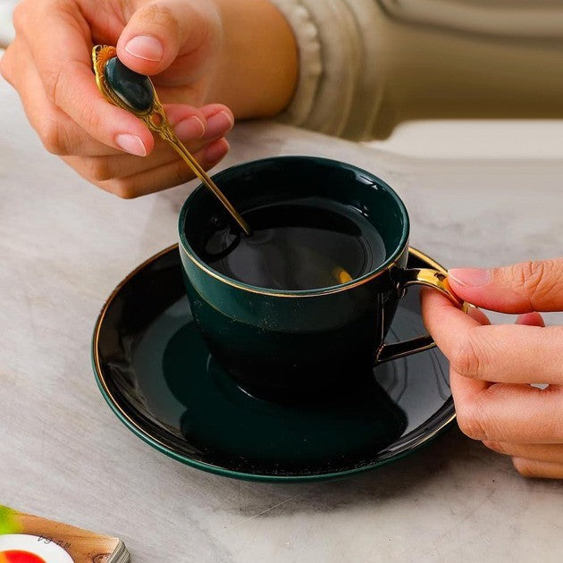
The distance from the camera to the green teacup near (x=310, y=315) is 40.5 centimeters.
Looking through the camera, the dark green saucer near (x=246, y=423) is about 43.3 centimeters away.
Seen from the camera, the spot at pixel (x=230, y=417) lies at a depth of 43.6 centimeters.
